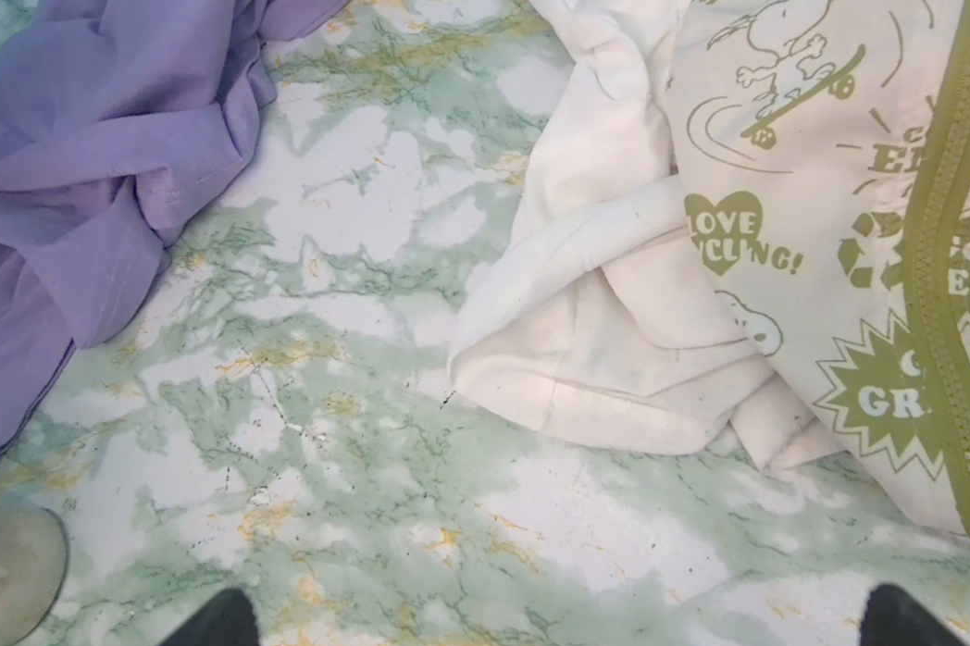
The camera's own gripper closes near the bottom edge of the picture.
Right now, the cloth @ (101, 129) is 409 mm from the gripper tips.
